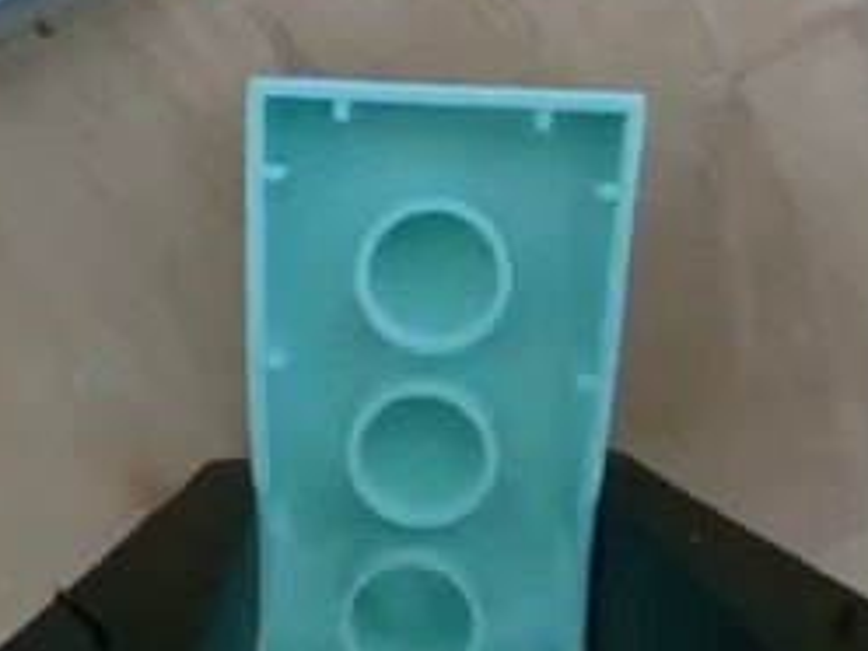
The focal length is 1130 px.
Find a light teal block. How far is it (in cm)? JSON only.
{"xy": [442, 194], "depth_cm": 9.4}
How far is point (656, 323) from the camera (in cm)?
10.3
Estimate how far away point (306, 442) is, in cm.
9.9
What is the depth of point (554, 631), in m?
0.099
